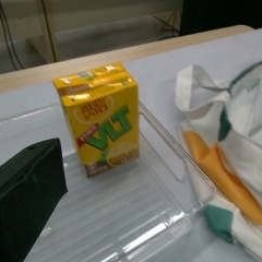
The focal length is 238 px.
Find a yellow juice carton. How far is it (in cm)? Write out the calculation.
Pixel: (100, 125)
Opposite edges: (70, 129), (137, 106)
Apparent span = sqrt((137 - 70)^2 + (129 - 106)^2) = 71 px
Physical span: about 6.4 cm
Distance from the camera = focal length * physical span / apparent span = 238 * 6.4 / 71 = 21.5 cm
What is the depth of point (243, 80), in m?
0.327
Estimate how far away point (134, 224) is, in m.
0.236
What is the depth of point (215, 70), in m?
0.457
